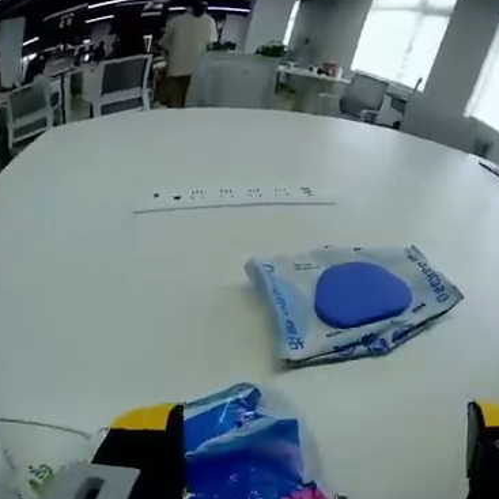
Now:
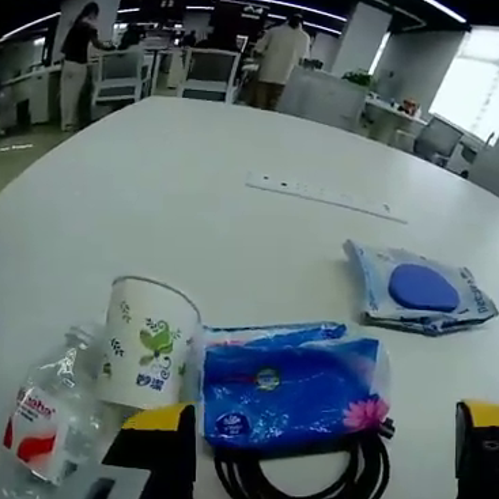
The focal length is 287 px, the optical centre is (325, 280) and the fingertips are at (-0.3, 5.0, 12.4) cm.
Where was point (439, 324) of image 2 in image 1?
[389, 336]
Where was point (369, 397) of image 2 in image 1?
[304, 486]
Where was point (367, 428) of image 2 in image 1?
out of view
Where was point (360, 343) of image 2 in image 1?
[276, 427]
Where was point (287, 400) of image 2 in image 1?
out of view
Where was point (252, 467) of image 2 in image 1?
out of view
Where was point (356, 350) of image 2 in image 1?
[273, 435]
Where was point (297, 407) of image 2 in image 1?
out of view
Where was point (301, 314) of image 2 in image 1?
[209, 377]
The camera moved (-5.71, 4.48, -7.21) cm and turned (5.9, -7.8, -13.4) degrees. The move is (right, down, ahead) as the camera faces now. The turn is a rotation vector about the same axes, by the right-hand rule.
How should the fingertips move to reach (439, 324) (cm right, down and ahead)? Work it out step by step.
Match in image 1: (389, 336)
Lens distortion: small
Corrected for the turn = (389, 336) rotated by (-5.9, 7.8, 13.4) degrees = (414, 389)
Shift in y = 389 - 324 = 65 px
Pixels from centre = 389 - 280 = 109 px
Depth = (focal length * move down - pixels from centre * move ahead) / shift = (287 * 4.48 - 109 * (-7.21)) / 65 = (1285.76 - (-785.89)) / 65 = 2071.65 / 65 = 31.9 cm
Right of the camera ≈ 13.5 cm
Down from the camera ≈ 5.2 cm
From the fingertips = (right, down, depth) - fingertips = (13.5, 5.2, 31.9) - (-0.3, 5.0, 12.4) = (13.8, 0.2, 19.5) cm
Between the fingers? no
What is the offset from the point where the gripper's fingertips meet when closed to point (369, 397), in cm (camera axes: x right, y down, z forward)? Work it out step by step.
Match in image 1: (304, 486)
Lens distortion: too large to triangulate
Depth ≈ 19.8 cm
Right of the camera ≈ 3.2 cm
Down from the camera ≈ 8.6 cm
From the fingertips = (right, down, depth) - fingertips = (3.2, 8.6, 19.8) - (-0.3, 5.0, 12.4) = (3.5, 3.6, 7.4) cm
Between the fingers? no
